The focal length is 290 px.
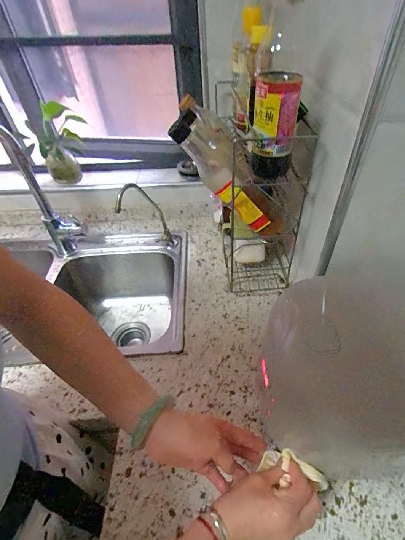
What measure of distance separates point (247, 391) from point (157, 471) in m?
0.185

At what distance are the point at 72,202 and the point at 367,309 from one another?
32.61 inches

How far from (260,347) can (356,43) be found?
475 mm

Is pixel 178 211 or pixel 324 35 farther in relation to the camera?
pixel 178 211

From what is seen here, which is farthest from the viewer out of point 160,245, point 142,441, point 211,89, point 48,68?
point 48,68

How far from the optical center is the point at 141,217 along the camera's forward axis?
2.955 ft

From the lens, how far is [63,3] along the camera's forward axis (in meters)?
1.788

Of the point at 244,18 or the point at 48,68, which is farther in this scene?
the point at 48,68

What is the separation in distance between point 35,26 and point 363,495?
6.233 ft

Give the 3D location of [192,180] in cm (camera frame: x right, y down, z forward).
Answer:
(-2.5, -25.3, 83.2)

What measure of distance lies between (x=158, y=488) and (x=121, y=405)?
0.183m

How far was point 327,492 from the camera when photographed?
0.384 meters

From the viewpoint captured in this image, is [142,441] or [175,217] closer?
[142,441]

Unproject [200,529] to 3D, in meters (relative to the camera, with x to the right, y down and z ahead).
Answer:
(-0.001, 0.277, 0.296)

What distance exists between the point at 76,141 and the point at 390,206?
80.3 cm

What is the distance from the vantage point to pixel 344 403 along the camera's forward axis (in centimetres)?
39.5

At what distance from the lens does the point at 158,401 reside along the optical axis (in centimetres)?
33.4

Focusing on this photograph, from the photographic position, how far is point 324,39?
0.358 metres

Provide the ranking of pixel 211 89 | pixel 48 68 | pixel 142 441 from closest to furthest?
pixel 142 441 < pixel 211 89 < pixel 48 68

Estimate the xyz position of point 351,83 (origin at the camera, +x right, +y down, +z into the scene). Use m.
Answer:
(0.195, -0.241, 0.365)

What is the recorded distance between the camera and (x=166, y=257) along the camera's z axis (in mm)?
812

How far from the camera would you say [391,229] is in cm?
49.8

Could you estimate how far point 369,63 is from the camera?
300 millimetres
